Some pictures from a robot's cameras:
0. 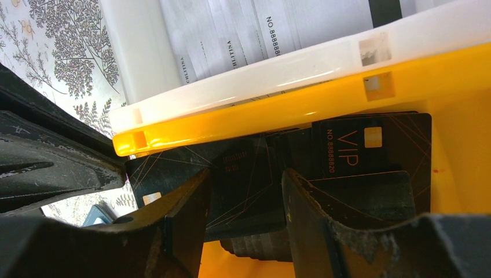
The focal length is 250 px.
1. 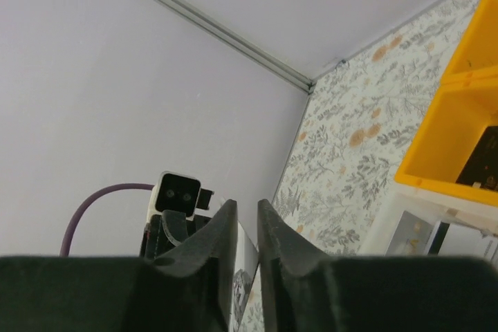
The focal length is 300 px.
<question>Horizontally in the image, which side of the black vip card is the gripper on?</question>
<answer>left</answer>
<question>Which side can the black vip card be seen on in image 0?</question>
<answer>right</answer>
